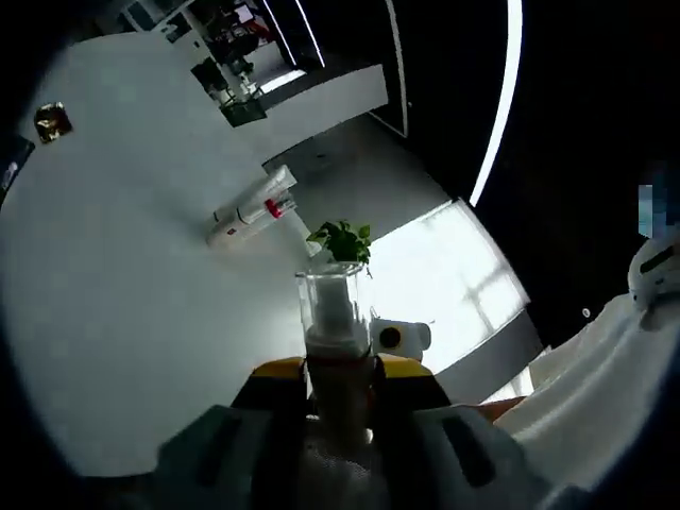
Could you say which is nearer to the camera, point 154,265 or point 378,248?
point 154,265

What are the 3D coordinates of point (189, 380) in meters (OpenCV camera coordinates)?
(-0.164, 0.134, 0.168)

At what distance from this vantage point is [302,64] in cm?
366.5

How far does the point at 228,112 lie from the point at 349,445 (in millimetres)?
2372

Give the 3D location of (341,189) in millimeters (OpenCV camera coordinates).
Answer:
(-30, -912, 3040)

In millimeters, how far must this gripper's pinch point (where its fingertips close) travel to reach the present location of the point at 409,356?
120

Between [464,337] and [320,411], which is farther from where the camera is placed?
[464,337]

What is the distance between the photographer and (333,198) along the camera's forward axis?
3.009 m

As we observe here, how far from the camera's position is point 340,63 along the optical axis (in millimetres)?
2352

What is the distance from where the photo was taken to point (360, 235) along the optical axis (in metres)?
1.261

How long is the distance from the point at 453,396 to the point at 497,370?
0.613m

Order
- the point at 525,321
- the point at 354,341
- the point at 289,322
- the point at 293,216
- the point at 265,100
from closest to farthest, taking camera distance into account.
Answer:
the point at 354,341, the point at 289,322, the point at 293,216, the point at 525,321, the point at 265,100

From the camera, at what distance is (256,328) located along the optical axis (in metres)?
0.364

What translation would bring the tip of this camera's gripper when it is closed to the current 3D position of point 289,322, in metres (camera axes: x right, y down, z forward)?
(-0.130, 0.114, 0.396)

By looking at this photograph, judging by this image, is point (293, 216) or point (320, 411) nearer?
point (320, 411)

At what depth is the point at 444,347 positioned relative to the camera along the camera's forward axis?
216.6cm

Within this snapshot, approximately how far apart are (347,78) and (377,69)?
456 millimetres

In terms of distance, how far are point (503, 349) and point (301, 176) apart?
11.797ft

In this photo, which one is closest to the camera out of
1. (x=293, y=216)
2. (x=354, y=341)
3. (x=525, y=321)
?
(x=354, y=341)

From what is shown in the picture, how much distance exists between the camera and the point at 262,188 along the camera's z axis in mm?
340

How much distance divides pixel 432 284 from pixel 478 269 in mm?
650

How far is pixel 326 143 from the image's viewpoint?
133.78 inches

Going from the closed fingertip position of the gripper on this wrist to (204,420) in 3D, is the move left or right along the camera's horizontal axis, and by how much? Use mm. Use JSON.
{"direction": "left", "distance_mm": 43}

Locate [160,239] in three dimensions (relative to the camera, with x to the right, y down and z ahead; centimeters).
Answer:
(-24.2, -2.1, 22.4)

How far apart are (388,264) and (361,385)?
2.616 meters

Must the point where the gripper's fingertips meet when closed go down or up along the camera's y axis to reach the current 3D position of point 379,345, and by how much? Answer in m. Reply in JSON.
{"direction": "down", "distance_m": 0.045}

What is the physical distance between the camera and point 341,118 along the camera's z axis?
274.4cm
